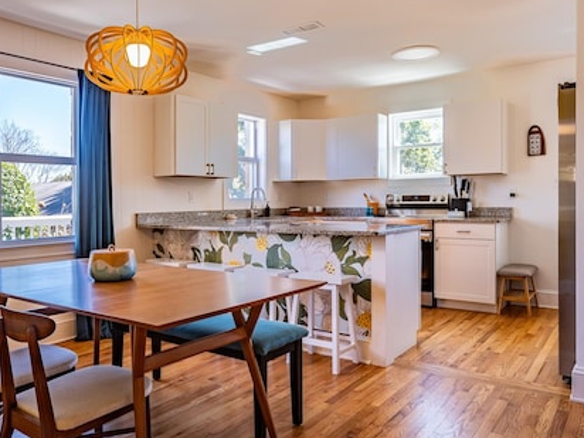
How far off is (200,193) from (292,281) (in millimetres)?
3229

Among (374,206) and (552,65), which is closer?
(552,65)

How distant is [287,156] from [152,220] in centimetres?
222

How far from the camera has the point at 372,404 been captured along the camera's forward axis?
9.15 ft

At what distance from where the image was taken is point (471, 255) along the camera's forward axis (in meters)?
5.09

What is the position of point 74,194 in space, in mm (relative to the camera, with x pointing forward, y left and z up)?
(4218, 1767, 189)

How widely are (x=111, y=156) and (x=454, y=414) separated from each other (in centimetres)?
336

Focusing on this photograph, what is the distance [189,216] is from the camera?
5229mm

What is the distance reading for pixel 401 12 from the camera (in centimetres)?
378

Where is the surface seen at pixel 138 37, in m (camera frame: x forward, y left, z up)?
(2.45, 0.71, 0.83)

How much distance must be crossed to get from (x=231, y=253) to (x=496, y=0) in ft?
8.64

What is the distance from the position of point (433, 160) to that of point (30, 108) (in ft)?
13.6

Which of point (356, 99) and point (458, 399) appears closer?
point (458, 399)

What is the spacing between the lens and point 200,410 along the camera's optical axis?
2717mm

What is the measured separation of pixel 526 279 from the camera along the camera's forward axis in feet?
16.0

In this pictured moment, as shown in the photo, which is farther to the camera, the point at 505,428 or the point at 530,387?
the point at 530,387

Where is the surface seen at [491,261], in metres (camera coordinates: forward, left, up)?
(4.99, -1.93, -0.42)

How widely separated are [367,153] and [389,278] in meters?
2.83

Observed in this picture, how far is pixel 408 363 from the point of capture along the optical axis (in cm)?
349

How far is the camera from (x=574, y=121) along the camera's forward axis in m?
3.05

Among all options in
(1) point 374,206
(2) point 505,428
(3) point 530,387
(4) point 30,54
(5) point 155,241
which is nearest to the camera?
(2) point 505,428

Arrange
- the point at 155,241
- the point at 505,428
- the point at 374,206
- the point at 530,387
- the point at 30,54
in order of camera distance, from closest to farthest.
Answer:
the point at 505,428
the point at 530,387
the point at 30,54
the point at 155,241
the point at 374,206

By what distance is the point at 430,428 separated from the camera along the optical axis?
2472 millimetres
